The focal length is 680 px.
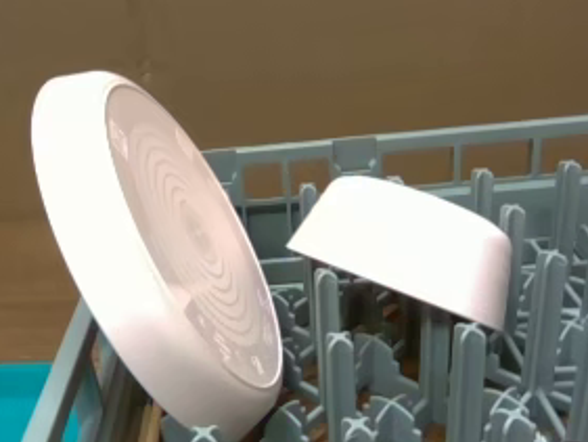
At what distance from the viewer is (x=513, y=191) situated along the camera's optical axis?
466 millimetres

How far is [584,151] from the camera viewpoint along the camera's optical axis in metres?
0.517

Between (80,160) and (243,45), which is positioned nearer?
(80,160)

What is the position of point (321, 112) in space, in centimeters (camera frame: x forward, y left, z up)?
(60.0, -2.2, 9.5)

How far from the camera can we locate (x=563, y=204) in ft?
1.488

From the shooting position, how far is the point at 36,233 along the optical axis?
0.614 m

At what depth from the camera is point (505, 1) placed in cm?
56.1

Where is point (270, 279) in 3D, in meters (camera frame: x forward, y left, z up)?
(0.492, 0.018, -0.042)

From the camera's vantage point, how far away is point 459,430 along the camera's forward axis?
11.72 inches

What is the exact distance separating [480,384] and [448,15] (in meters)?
0.366

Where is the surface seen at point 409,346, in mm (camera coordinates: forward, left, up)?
(407, -66, -73)

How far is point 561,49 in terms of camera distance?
57.7 cm

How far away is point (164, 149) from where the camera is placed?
319 millimetres

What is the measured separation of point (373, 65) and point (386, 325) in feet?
0.833

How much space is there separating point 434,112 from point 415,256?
0.308 metres

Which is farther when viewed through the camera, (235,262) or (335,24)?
(335,24)

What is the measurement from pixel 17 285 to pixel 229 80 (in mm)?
248

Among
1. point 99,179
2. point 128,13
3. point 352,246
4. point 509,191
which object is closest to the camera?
point 99,179

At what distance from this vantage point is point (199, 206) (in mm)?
336

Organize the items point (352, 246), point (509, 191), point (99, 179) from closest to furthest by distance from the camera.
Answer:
point (99, 179) < point (352, 246) < point (509, 191)

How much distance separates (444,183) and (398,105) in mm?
115

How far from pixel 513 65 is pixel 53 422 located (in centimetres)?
48.4

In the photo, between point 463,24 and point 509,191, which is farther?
point 463,24
